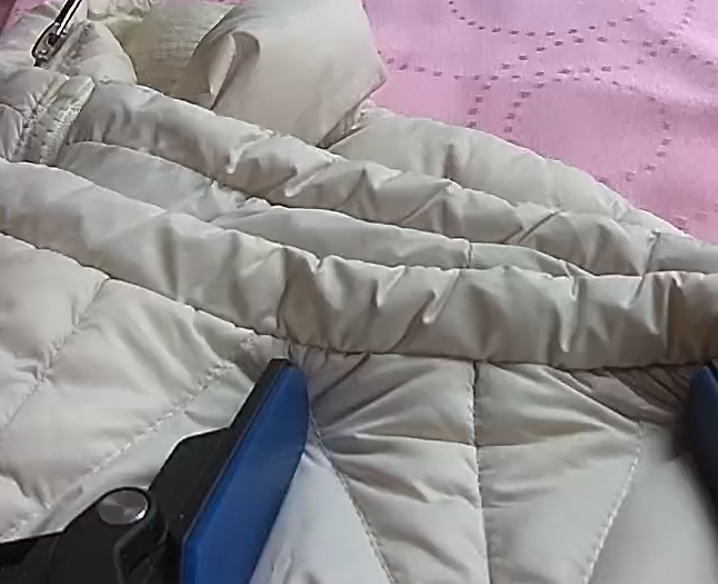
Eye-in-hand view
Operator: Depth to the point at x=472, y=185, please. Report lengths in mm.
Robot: 159 mm.
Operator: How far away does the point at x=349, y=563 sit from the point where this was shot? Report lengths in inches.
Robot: The camera is 3.7 in from the point at x=349, y=563.
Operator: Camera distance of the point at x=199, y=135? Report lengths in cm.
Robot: Its depth is about 15.3 cm.
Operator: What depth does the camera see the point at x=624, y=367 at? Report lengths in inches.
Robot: That's 4.5 in.
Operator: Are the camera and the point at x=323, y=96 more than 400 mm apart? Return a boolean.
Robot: False
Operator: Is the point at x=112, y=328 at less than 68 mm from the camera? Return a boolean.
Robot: False
